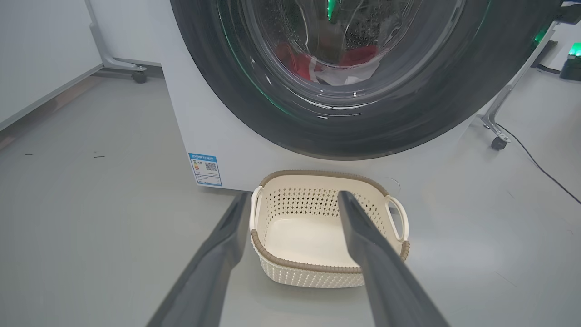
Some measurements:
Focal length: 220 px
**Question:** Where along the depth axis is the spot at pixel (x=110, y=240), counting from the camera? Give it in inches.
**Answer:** about 16.2 in

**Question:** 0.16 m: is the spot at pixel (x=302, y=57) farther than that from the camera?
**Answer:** yes

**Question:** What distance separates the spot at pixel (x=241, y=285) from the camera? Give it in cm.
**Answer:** about 41.5 cm

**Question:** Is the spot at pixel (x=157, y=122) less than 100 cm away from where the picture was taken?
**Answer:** yes

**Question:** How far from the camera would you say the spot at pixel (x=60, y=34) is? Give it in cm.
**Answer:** about 63.4 cm

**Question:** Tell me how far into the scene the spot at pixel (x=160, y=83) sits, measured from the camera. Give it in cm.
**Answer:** about 84.2 cm

